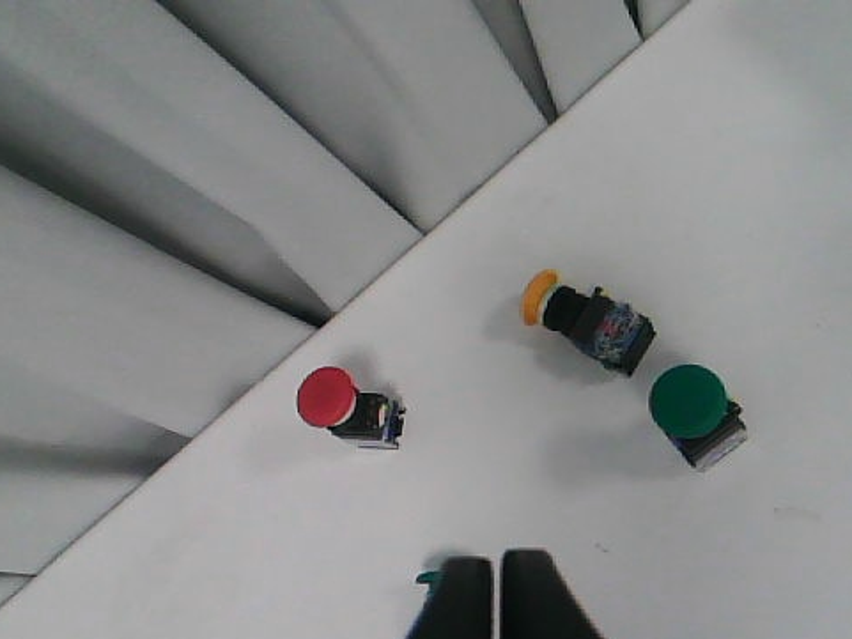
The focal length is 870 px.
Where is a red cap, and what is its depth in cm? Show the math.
Position in the image: (328, 393)
Opposite edges: (326, 367), (326, 427)
Size in the image = 427 − 367 = 60 px
Real size ≈ 3.7 cm
Depth = focal length × real size / size in the image = 870 × 3.7 / 60 = 53.6 cm
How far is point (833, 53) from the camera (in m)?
0.550
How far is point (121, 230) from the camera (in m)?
0.481
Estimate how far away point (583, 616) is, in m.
0.096
